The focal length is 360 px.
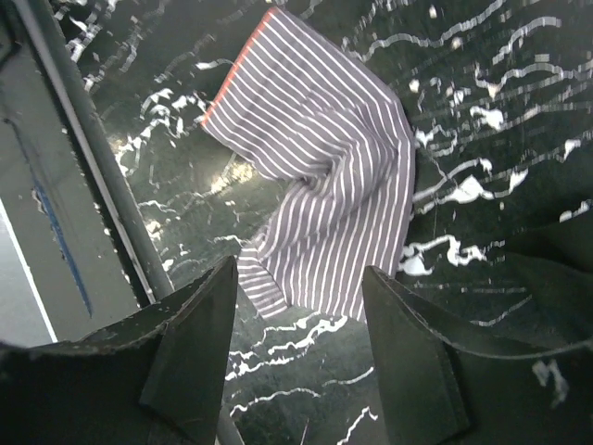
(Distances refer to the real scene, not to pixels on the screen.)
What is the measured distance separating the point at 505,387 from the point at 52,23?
1.551 ft

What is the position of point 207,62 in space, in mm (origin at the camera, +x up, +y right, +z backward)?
(137, -78, -301)

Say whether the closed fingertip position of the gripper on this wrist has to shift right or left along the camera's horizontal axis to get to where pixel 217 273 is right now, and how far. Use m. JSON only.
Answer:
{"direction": "left", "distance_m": 0.027}

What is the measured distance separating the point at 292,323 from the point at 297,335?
1.0cm

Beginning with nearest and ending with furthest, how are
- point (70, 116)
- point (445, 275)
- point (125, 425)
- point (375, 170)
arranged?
point (125, 425) → point (375, 170) → point (445, 275) → point (70, 116)

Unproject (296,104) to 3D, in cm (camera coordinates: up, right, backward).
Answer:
(8.4, -0.3, -25.0)

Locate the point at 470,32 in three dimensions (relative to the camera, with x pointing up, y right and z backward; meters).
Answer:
(0.126, 0.110, -0.233)

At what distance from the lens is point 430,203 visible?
0.248 m

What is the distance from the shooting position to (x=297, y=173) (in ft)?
0.806

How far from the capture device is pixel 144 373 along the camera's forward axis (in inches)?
2.55

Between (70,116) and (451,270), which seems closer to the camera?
(451,270)

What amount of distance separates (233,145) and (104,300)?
21.2cm

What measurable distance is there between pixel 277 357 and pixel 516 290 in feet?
0.598

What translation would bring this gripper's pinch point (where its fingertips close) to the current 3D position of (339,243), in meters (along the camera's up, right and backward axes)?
(0.008, 0.028, -0.092)

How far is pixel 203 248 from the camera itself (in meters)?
0.313

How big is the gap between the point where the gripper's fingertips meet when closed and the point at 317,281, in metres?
0.101

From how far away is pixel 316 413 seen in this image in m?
0.286

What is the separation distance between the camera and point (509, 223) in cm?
23.2

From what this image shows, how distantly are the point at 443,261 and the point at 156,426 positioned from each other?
0.217m

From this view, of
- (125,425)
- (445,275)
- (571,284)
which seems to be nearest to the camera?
(125,425)

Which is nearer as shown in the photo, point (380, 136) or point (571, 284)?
point (571, 284)

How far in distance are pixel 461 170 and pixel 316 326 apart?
0.155 meters

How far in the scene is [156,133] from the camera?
32.3cm

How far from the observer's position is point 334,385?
280mm

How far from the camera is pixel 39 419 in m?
0.044

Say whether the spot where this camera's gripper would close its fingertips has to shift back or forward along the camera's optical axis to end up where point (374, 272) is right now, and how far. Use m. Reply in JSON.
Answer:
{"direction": "back", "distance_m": 0.019}

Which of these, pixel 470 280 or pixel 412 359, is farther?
pixel 470 280
